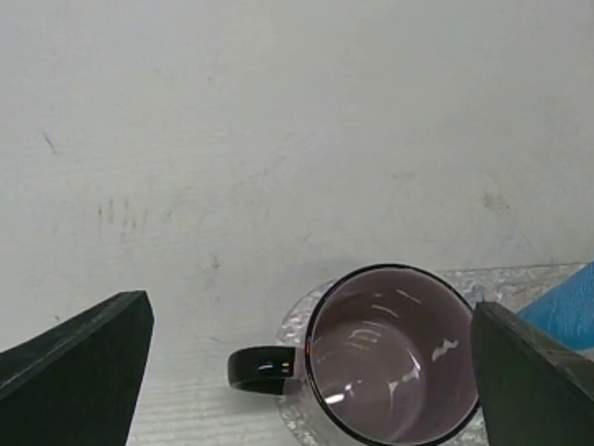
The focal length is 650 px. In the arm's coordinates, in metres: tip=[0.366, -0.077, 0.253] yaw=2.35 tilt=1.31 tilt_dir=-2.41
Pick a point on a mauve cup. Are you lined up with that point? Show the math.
Mauve cup: at (383, 377)
Where the gripper would land if lowered straight down: (252, 439)
Gap right in the image ≈ 0.073 m
Gap up in the image ≈ 0.036 m
Image right, in the arm's axes = (cos(yaw), sin(yaw)) = (cos(2.35), sin(2.35)) = (-0.703, 0.711)
Image up, in the arm's axes = (-sin(yaw), cos(yaw)) = (-0.711, -0.703)
Move = gap right × image right + gap up × image up = 0.073 × (-0.703, 0.711) + 0.036 × (-0.711, -0.703) = (-0.077, 0.027) m
Goal = tip + move = (0.366, -0.077) + (-0.077, 0.027) = (0.289, -0.050) m
Length of the move = √((-0.077)² + 0.027²) = 0.082 m
Lined up (within 0.02 m)? 0.082 ≥ 0.02, so no
